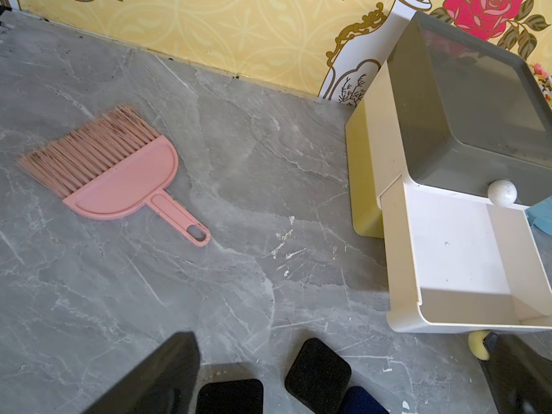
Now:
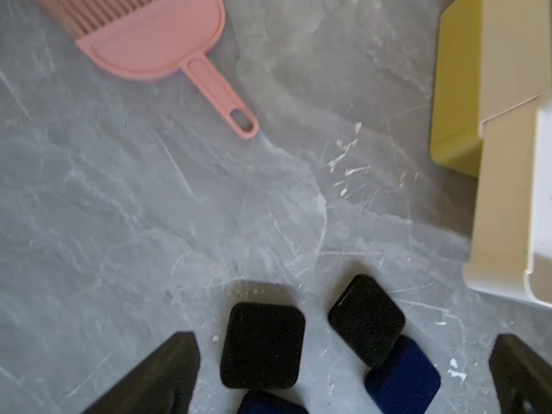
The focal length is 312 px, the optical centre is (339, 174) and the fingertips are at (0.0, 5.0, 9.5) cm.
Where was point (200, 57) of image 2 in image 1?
[160, 192]
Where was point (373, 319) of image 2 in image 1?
[321, 373]
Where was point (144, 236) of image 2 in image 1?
[119, 343]
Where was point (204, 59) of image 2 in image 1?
[163, 193]
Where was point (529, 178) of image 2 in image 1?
[406, 231]
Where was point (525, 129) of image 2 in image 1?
[400, 197]
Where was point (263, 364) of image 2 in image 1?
out of view
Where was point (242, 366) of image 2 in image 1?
out of view
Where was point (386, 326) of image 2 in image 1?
[334, 378]
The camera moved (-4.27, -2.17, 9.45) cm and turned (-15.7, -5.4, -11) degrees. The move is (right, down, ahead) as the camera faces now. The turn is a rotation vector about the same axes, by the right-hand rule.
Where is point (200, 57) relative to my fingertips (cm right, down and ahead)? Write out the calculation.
In image 1: (160, 192)
Lens distortion: small, but non-square pixels can throw off triangulation
Estimated depth ≈ 27.2 cm
Right of the camera ≈ -12.1 cm
Down from the camera ≈ -9.6 cm
Offset = (right, down, depth) − fingertips = (-12.1, -9.6, 27.2) − (0.0, 5.0, 9.5) = (-12.1, -14.6, 17.7) cm
Would closing now pinch that exact spot? no
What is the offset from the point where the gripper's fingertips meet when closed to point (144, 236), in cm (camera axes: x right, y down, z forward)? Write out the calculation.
In image 1: (119, 343)
Lens distortion: small, but non-square pixels can throw off triangulation
Estimated depth ≈ 23.7 cm
Right of the camera ≈ -14.9 cm
Down from the camera ≈ 4.4 cm
Offset = (right, down, depth) − fingertips = (-14.9, 4.4, 23.7) − (0.0, 5.0, 9.5) = (-14.9, -0.6, 14.2) cm
Would closing now pinch that exact spot? no
